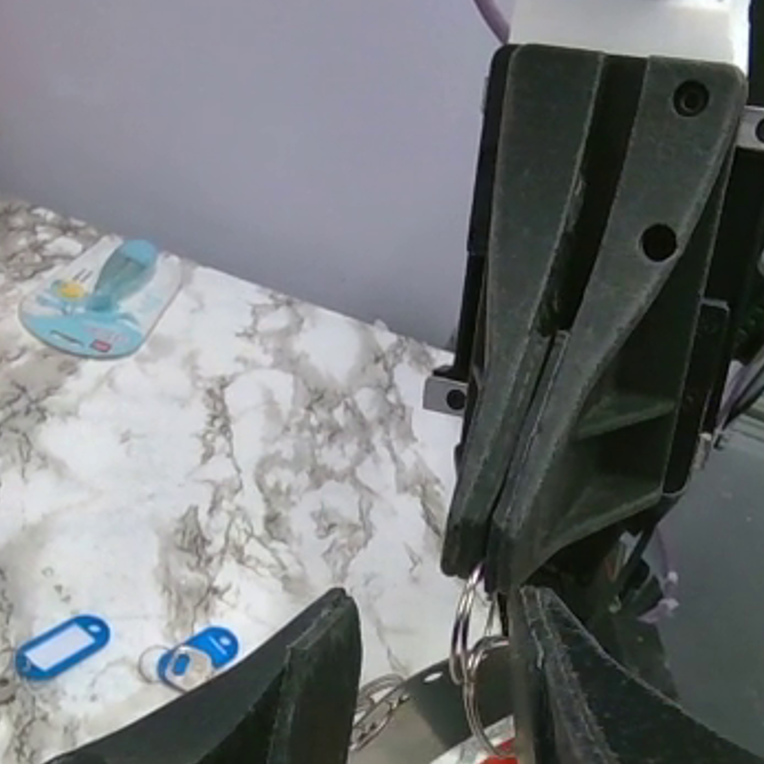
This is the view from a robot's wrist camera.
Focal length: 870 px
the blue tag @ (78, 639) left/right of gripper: Left
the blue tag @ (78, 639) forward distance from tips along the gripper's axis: 5.4 inches
